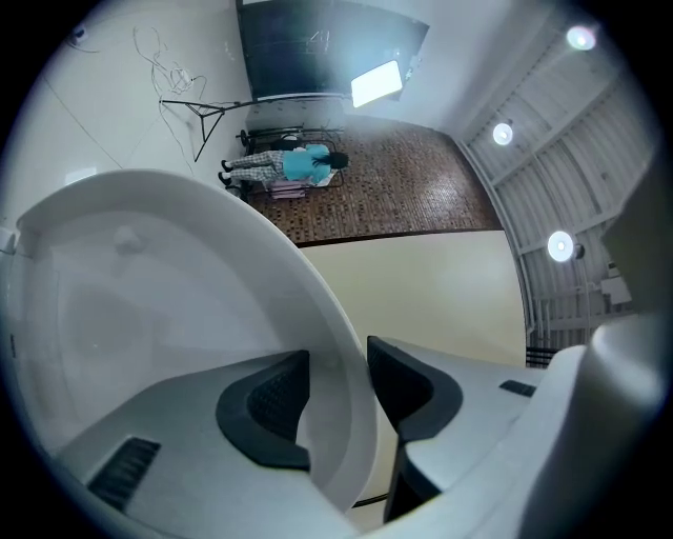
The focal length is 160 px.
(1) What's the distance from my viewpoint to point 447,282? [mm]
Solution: approx. 427 mm
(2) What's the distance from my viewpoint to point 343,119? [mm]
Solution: approx. 2161 mm
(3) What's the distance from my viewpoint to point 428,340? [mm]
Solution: approx. 376 mm
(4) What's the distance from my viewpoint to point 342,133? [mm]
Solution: approx. 2366 mm
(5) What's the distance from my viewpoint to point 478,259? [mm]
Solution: approx. 469 mm
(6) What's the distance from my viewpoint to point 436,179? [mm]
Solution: approx. 2581 mm
